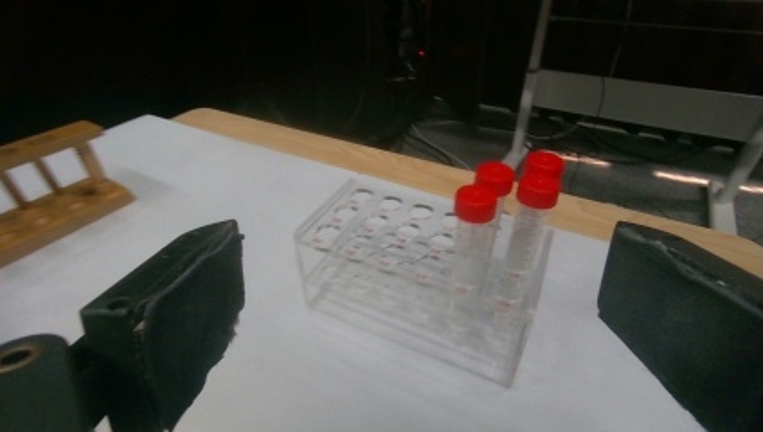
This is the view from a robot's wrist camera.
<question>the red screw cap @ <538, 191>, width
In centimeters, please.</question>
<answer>2.0</answer>
